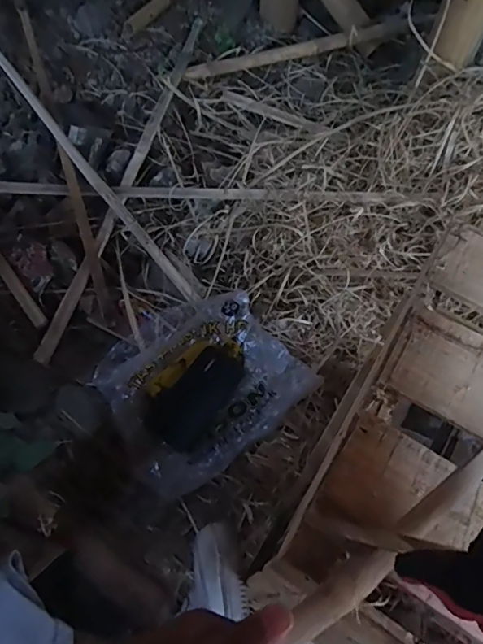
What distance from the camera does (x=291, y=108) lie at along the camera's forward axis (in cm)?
106.6

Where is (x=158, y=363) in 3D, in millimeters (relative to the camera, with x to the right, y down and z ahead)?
(-127, 63, 708)

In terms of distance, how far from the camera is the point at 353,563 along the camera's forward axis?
265 millimetres

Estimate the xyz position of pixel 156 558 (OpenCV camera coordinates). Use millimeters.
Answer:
(-113, 313, 614)

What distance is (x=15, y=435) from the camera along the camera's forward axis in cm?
64.7

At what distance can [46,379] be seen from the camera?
2.409 feet

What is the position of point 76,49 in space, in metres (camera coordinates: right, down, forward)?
(-0.387, -0.639, 1.085)

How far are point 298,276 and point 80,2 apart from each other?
0.909 metres

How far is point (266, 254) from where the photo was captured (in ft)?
2.857

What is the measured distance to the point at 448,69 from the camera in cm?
91.4

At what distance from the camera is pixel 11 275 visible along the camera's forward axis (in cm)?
81.8

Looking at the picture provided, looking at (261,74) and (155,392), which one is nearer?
(155,392)

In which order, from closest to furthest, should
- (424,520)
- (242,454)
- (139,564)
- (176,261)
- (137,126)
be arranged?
(424,520) < (139,564) < (242,454) < (176,261) < (137,126)

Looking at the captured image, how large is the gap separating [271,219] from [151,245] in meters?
0.233

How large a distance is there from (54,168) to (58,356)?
0.425m

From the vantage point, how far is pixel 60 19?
1.102 meters

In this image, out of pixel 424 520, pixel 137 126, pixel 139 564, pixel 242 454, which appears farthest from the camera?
pixel 137 126

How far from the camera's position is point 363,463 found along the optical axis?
31.7cm

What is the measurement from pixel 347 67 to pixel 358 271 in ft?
2.042

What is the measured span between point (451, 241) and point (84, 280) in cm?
61.1

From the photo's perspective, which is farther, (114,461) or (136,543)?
(114,461)

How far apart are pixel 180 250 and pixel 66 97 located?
47.1 cm

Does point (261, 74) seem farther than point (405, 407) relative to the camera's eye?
Yes
